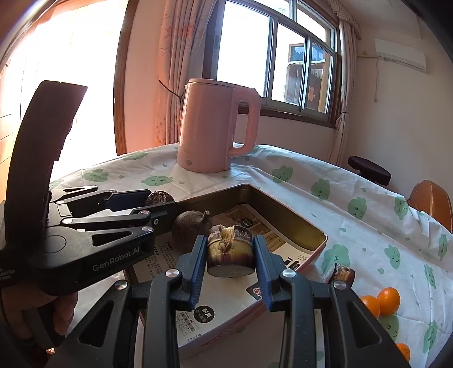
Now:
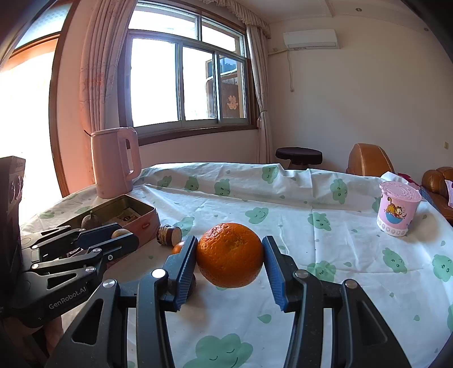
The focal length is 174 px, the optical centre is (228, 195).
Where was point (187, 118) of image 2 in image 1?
[273, 97]
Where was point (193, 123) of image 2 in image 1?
[277, 104]
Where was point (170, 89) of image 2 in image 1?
[260, 62]
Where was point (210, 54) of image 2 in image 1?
[303, 38]
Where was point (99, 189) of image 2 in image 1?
[184, 155]
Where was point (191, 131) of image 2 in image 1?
[276, 112]
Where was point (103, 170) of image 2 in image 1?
[198, 133]
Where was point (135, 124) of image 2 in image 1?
hidden
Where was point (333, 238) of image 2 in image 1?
[437, 297]
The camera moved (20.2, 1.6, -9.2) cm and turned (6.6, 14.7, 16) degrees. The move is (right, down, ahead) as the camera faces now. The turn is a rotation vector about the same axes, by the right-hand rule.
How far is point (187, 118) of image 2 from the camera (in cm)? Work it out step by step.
In image 1: (273, 97)
Lens distortion: too large to triangulate
Depth by eye ~ 155.7 cm
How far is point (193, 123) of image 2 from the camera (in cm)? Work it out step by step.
In image 1: (277, 104)
Lens distortion: too large to triangulate
Depth by eye ~ 157.5 cm
